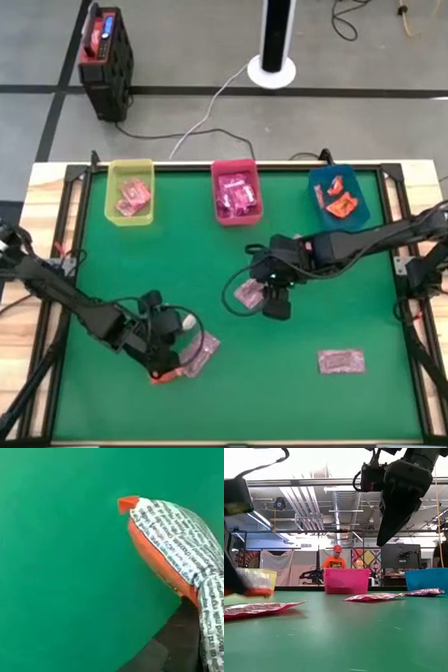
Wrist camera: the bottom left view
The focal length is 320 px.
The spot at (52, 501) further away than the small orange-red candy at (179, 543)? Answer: yes
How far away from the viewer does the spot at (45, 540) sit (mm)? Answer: about 148mm
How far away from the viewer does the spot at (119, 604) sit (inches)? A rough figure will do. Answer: about 5in
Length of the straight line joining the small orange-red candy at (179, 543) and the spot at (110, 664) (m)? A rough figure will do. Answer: about 0.06m
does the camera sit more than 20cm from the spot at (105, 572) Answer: no
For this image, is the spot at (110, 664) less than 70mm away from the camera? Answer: no
